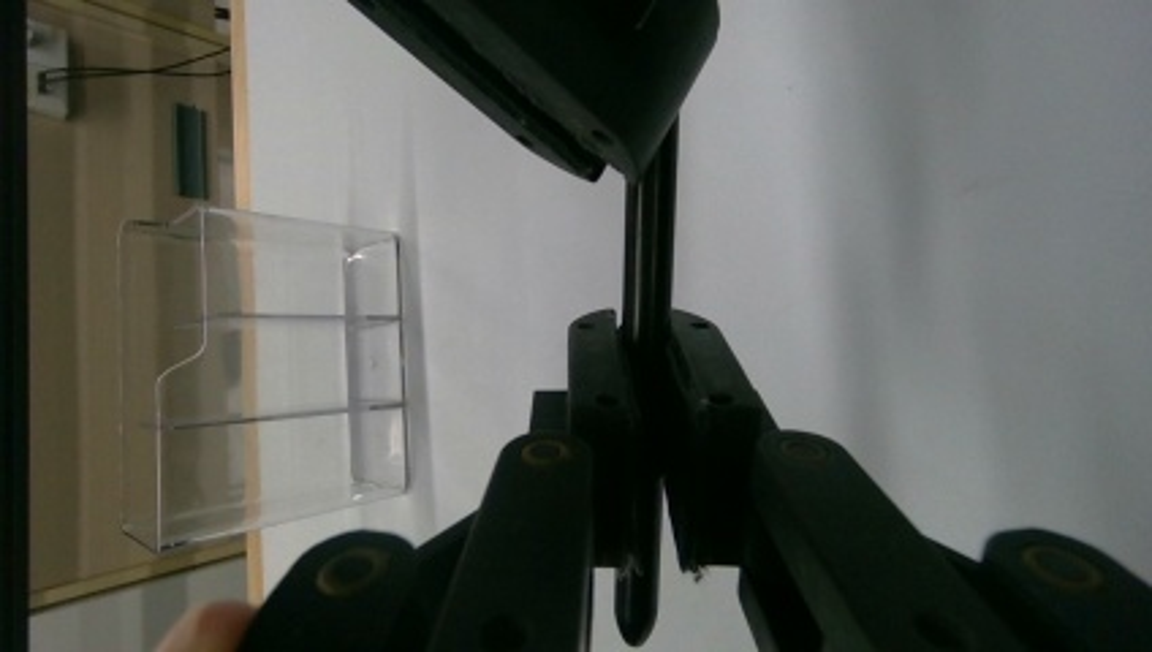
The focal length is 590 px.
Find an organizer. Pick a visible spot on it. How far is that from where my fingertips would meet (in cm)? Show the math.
Where the fingertips would meet: pixel (627, 365), depth ≈ 11.4 cm
Organizer: pixel (262, 335), depth ≈ 23.5 cm
Forward = object depth − fingertip depth = 23.5 − 11.4 = 12.1 cm
Right of the fingertips ≈ -13.6 cm
Down from the fingertips ≈ -0.4 cm
Straight-line distance = √(forward² + right² + down²) = √(12.1² + (-13.6)² + (-0.4)²) = 18.2 cm
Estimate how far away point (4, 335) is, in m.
0.826
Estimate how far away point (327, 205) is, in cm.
34.3
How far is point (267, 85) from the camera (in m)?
0.404
